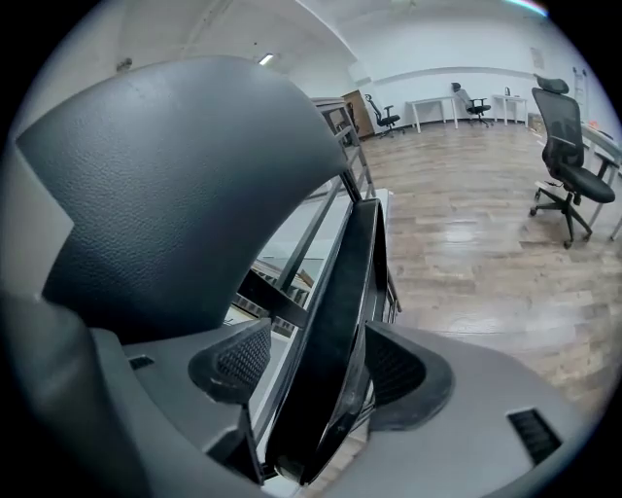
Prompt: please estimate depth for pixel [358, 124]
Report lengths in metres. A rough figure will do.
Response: Approx. 3.3 m

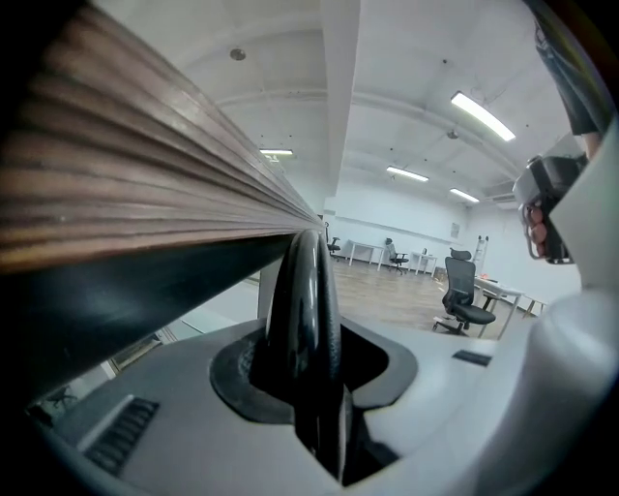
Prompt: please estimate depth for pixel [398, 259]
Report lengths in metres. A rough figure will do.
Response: Approx. 4.3 m

